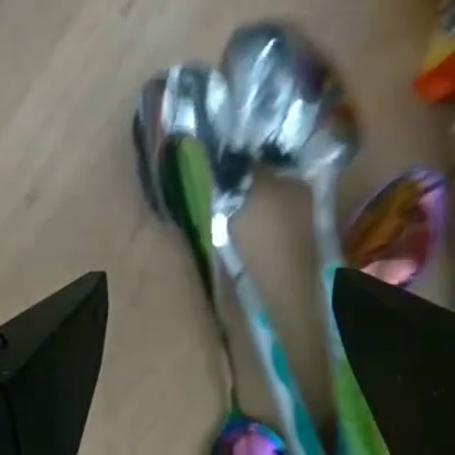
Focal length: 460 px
TCP correction for the spoons at pixel (263,142) (cm; use signs: + is right and up):
(+1.8, +2.4)
the spoons at pixel (263,142) depth from viewpoint (cm):
14.5
